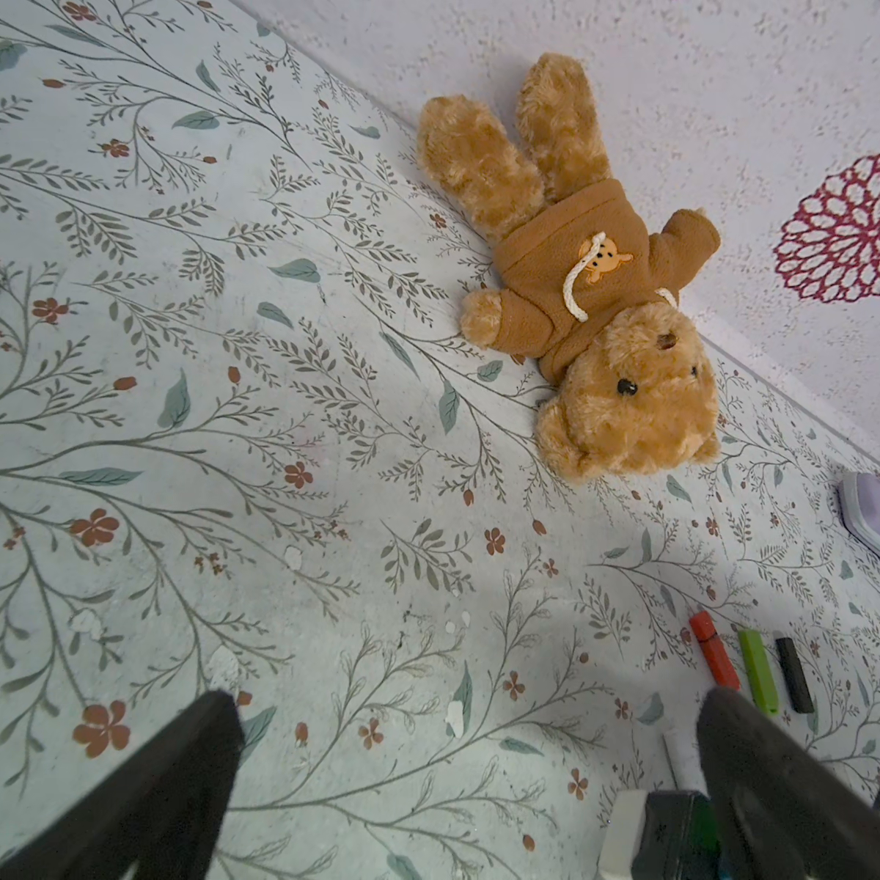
Operator: what's the in-plane offset to the white stick near (676, 749) from the tool tip's line
Robot: 5.0 inches right, 9.0 inches down
Operator: please estimate depth for the white stick near (676, 749)
Robot: about 12.7 inches
